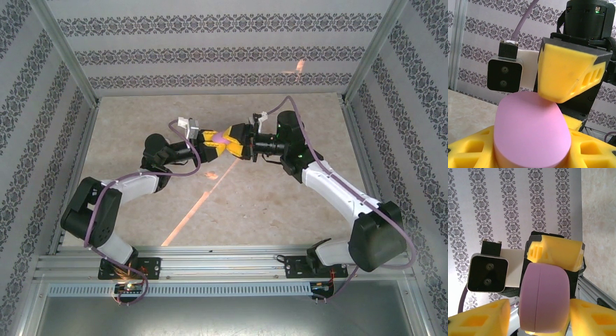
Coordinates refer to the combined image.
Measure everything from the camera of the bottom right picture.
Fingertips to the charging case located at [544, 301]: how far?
0.7 in

